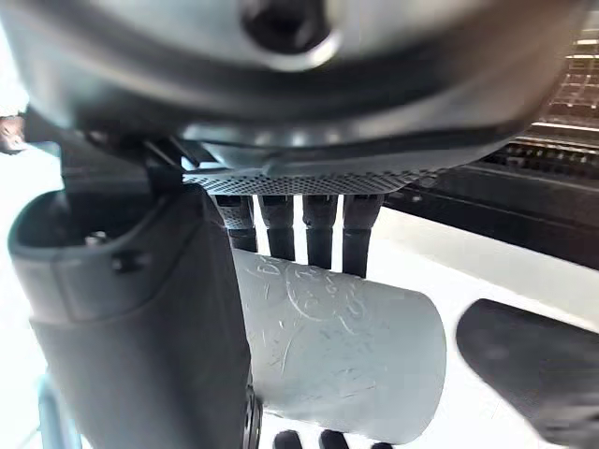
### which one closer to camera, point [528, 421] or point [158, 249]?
Point [158, 249] is closest.

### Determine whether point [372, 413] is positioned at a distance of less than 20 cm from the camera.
yes

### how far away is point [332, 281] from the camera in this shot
Maybe 12.1 cm.

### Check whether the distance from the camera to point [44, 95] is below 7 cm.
yes

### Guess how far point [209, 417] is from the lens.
Point [209, 417] sits about 6.6 cm away.

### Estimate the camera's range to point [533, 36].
Approximately 4.4 cm.

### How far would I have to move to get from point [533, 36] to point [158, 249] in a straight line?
Somewhere around 7.1 cm.

